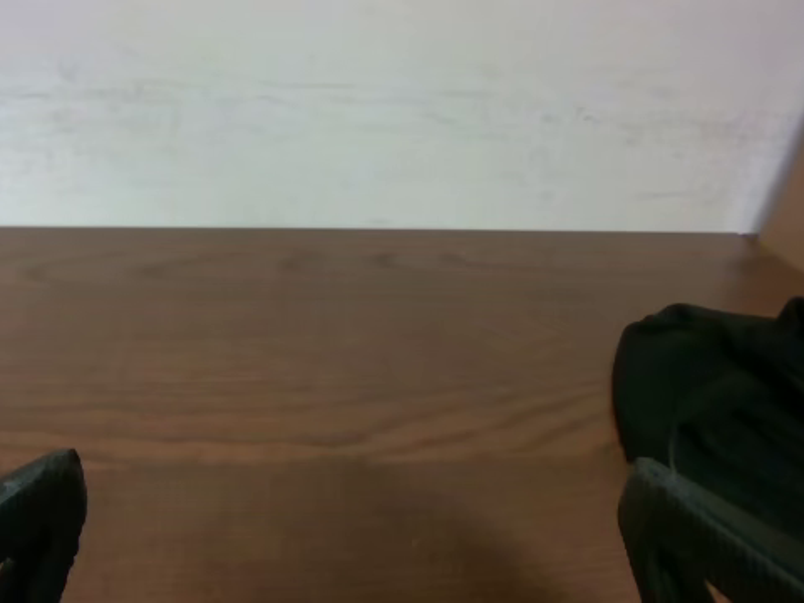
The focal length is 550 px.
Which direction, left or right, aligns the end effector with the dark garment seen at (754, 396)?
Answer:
Right.
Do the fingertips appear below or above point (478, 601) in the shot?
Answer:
Above.
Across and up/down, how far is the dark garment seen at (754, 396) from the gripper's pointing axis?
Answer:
24.4 centimetres to the right, then 12.0 centimetres down.
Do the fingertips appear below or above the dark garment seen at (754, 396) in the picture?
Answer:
Below.
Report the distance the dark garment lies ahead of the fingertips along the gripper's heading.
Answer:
20.5 centimetres.
